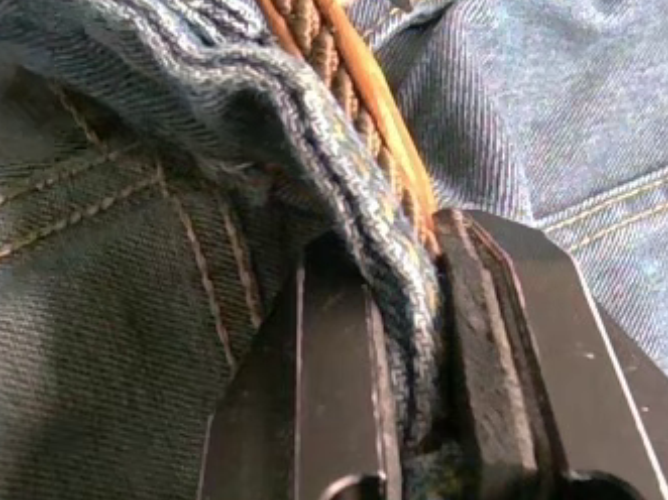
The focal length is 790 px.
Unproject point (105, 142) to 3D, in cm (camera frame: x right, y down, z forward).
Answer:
(-3.2, -1.5, 11.0)

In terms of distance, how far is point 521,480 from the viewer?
6.0 centimetres

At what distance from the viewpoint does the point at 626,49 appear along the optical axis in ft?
0.566

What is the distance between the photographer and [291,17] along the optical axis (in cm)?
8.7

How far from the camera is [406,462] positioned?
2.64 inches

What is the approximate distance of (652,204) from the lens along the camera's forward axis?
0.494ft

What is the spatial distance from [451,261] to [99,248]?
0.050 m

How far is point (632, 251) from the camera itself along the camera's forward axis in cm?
14.4

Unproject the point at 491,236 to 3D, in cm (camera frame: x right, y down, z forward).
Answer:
(1.5, -0.1, 7.8)

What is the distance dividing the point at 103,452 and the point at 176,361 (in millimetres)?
14

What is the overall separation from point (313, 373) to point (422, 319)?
0.011 meters

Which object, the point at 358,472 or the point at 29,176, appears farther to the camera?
the point at 29,176

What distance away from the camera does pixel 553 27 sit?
0.550ft

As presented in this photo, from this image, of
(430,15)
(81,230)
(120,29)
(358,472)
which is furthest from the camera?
(430,15)

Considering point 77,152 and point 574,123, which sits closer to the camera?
point 77,152

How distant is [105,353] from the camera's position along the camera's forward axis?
0.318 ft

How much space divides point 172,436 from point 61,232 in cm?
3.0

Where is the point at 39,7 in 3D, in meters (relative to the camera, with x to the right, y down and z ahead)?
(-0.031, -0.025, 0.081)

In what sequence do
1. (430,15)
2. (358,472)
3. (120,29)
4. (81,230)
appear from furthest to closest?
(430,15) → (81,230) → (120,29) → (358,472)

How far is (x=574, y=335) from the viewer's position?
6.8 cm

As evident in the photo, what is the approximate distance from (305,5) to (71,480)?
5.9 cm

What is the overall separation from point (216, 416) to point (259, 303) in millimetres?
40

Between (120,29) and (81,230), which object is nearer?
(120,29)
